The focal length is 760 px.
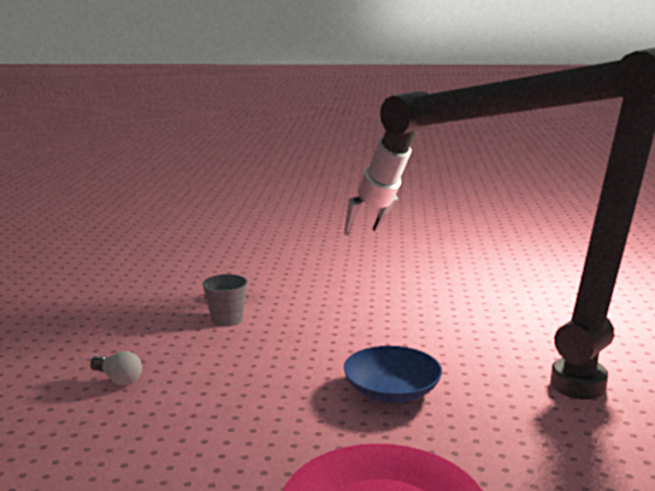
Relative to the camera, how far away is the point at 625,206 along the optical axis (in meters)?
1.091

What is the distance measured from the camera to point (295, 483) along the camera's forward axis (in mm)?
972

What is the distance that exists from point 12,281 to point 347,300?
2.464ft

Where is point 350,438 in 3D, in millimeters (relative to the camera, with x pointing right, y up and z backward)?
(34, -283, -1101)

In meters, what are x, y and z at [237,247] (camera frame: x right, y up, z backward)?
(-0.223, -0.005, -1.875)

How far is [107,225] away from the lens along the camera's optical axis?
80.37 inches

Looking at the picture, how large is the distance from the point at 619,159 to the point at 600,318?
0.251 meters

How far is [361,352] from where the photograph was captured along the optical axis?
127.2cm

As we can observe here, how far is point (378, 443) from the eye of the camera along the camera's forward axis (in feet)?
3.446

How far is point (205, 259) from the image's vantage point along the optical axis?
5.895ft

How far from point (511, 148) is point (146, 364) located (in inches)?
77.21

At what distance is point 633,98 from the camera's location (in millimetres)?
1026

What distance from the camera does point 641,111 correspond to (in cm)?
103.7

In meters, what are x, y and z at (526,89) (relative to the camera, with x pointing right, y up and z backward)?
(0.295, 0.231, -1.134)

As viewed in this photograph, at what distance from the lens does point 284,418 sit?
1152mm
